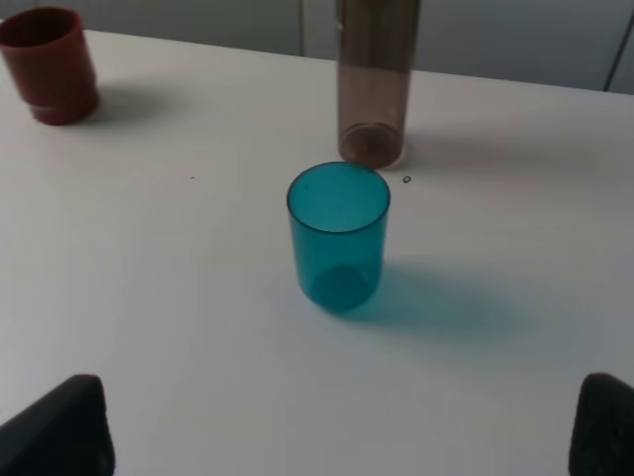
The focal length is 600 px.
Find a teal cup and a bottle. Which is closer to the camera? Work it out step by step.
Teal cup: at (337, 237), depth ≈ 38.3 cm
Bottle: at (375, 83), depth ≈ 51.1 cm
Depths: 38.3 < 51.1
Closer: teal cup
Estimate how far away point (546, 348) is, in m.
0.43
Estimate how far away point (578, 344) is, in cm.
43.0
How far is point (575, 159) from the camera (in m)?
0.56
